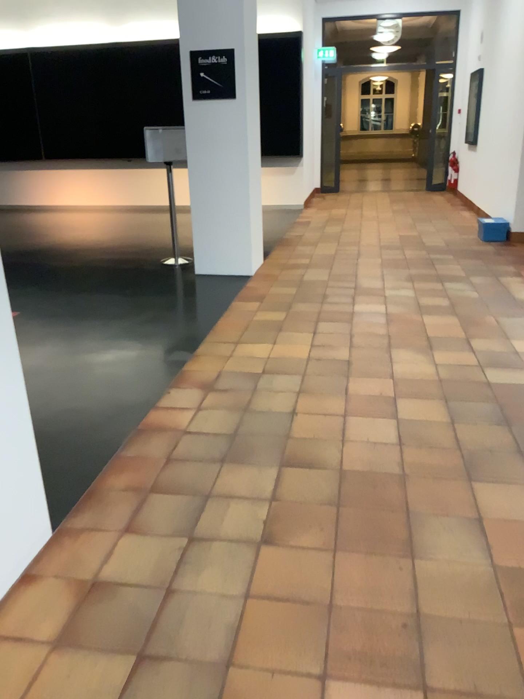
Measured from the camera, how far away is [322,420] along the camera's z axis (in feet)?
9.31

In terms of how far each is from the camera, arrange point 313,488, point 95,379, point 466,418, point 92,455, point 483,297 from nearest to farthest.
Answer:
point 313,488 < point 92,455 < point 466,418 < point 95,379 < point 483,297

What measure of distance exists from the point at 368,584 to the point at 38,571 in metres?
1.06

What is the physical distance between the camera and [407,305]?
4555 millimetres

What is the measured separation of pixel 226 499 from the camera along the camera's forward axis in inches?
88.5

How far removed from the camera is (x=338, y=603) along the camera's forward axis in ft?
5.69

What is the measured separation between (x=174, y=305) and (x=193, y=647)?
3.40 metres

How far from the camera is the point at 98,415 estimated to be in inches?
116

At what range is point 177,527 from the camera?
2.10 meters

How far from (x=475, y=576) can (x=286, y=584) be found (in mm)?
592

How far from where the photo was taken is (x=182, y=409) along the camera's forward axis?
2.98 metres

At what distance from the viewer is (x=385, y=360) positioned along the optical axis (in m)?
3.54

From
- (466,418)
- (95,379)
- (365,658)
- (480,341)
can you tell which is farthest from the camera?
(480,341)

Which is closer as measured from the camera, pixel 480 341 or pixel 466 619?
pixel 466 619

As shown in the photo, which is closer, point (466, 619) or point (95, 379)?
point (466, 619)

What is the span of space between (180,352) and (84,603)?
2124 millimetres

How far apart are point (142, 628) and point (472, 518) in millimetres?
1198

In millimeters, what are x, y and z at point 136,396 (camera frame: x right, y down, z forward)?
(-672, 292, 3150)

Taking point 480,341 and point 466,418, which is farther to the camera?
point 480,341

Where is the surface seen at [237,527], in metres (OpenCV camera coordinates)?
(-0.08, 0.66, 2.09)

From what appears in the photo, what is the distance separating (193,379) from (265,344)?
692 millimetres

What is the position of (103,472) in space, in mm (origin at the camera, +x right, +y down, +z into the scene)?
(-660, 548, 2449)

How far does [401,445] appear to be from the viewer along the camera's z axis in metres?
2.60
